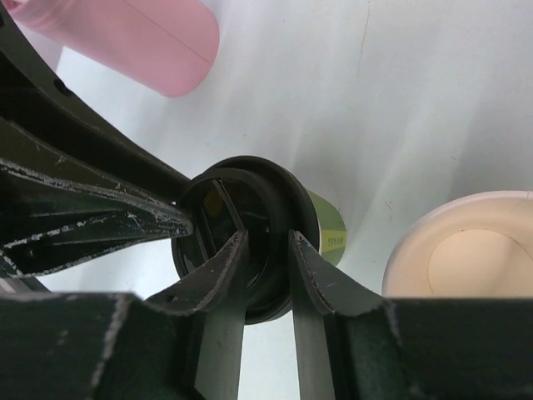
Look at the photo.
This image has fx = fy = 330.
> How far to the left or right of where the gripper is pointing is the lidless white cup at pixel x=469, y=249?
Right by 133 millimetres
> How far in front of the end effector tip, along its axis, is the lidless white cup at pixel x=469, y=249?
Roughly 29 millimetres
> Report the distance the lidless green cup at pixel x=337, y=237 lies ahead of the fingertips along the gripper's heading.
Roughly 43 millimetres
